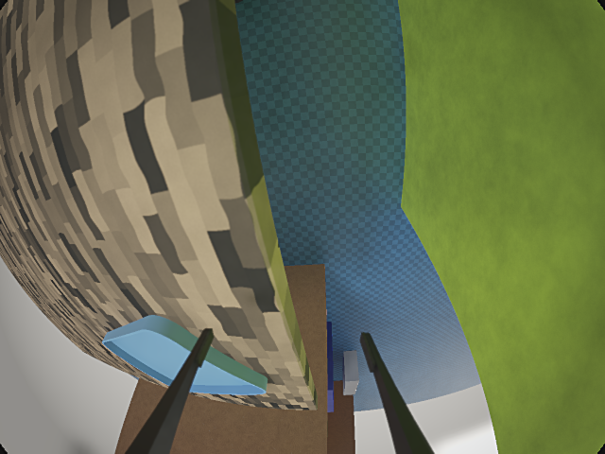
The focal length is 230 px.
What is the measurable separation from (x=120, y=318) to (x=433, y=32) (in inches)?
30.98

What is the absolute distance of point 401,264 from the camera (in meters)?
1.066

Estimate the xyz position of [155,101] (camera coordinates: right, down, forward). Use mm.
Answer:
(-59, -51, 71)

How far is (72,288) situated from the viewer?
0.547ft

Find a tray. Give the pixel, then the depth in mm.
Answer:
(176, 357), 208 mm

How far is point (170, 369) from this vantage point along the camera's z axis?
0.810ft

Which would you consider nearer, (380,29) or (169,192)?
(169,192)

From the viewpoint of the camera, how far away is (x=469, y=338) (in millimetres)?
379

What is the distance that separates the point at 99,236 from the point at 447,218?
638mm

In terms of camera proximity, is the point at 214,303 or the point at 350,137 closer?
the point at 214,303

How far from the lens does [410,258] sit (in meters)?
1.043

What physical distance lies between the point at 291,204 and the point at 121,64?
851 mm

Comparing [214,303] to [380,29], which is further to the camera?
[380,29]

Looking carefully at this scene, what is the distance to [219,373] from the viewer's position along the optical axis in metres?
0.220

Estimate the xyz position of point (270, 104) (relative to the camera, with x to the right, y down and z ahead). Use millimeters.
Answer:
(-106, -408, 693)

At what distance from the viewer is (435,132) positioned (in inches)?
19.91

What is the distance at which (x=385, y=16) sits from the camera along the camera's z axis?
19.27 inches

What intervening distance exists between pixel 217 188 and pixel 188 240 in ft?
0.122
